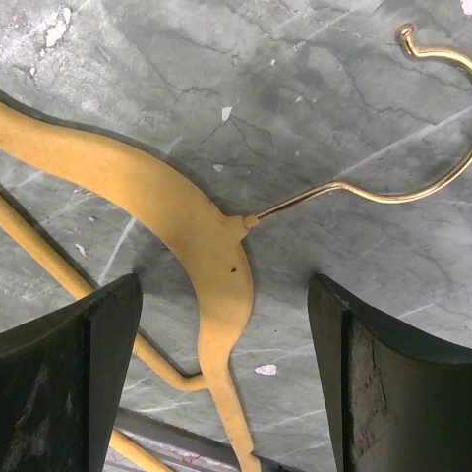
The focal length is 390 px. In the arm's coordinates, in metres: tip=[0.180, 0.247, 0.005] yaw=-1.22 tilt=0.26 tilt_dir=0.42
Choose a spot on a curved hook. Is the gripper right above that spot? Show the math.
Curved hook: at (404, 31)
Where the gripper would land: (230, 276)
Error right in the picture ~ 0.046 m
Error up in the picture ~ 0.085 m
Picture right, in the arm's axes = (cos(yaw), sin(yaw)) = (cos(-1.22), sin(-1.22)) = (0.344, -0.939)
Picture up, in the arm's axes = (-sin(yaw), cos(yaw)) = (0.939, 0.344)
Move = error right * picture right + error up * picture up = 0.046 * (0.344, -0.939) + 0.085 * (0.939, 0.344) = (0.096, -0.014) m
Goal = tip + move = (0.180, 0.247) + (0.096, -0.014) = (0.276, 0.233) m
Distance to move = sqrt(0.096**2 + (-0.014)**2) = 0.097 m
Lined up (within 0.02 m)? 0.097 >= 0.02, so no
